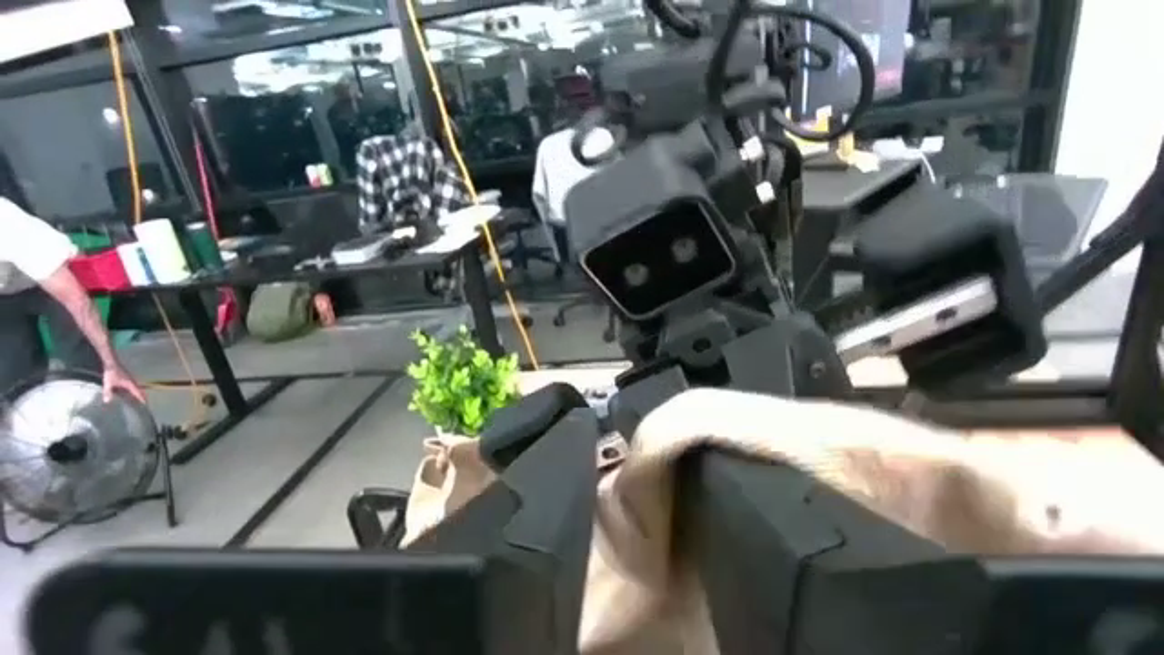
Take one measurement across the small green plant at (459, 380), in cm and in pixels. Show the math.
True size ≈ 10.7 cm
Edge pixels: (417, 383), (516, 378)
Apparent size = √((516 - 417)² + (383 - 378)²) = 99 px
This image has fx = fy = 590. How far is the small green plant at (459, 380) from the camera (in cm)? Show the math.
Depth = focal length × true size / apparent size = 590 × 10.7 / 99 = 63.8 cm
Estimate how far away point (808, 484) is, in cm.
7.3
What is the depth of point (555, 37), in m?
3.325
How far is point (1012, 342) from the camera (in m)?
0.184
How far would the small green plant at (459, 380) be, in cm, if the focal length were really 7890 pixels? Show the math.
Depth = focal length × true size / apparent size = 7890 × 10.7 / 99 = 852.8 cm
